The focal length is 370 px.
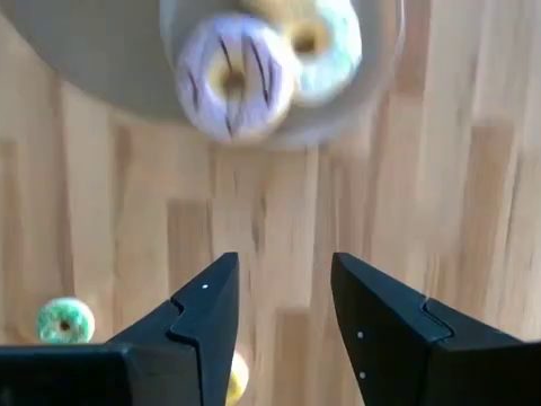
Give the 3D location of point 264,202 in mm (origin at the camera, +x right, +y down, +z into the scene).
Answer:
(-6, 0, 329)

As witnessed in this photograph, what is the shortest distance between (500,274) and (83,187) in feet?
1.280

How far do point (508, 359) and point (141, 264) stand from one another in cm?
33.0

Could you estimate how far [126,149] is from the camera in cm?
31.6

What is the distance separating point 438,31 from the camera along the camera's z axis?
0.310m

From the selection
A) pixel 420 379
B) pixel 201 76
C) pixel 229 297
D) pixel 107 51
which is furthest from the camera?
pixel 107 51

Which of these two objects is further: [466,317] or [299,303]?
[299,303]

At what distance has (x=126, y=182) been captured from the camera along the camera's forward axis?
1.054 ft

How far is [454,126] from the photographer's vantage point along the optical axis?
0.323 metres

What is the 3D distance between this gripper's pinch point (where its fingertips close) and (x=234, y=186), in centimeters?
22.2

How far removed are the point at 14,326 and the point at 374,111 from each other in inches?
15.53

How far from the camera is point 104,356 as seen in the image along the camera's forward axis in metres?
0.034

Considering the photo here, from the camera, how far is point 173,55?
0.299 meters

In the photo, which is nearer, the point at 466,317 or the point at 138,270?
the point at 466,317

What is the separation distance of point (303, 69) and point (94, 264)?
25.3 cm

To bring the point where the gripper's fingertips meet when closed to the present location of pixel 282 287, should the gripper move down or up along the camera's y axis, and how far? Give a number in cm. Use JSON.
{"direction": "down", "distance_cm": 5.9}

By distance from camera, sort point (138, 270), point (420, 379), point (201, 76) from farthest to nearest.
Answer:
point (138, 270) > point (201, 76) > point (420, 379)

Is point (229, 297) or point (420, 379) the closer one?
point (420, 379)

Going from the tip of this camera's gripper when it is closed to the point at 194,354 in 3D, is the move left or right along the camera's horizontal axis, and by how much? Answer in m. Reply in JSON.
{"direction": "left", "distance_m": 0.018}

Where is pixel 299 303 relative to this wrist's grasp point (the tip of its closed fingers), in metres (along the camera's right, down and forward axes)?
(0.021, 0.076, 0.237)

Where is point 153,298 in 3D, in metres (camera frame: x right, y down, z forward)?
(-0.111, 0.090, 0.341)

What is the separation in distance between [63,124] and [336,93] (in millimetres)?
238

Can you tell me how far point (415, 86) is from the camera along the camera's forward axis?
12.46 inches

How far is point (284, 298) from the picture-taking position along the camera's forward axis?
34.5 cm

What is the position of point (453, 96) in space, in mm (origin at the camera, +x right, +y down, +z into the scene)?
(156, -91, 319)

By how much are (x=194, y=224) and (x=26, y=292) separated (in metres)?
0.177

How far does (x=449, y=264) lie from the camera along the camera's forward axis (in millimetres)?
343
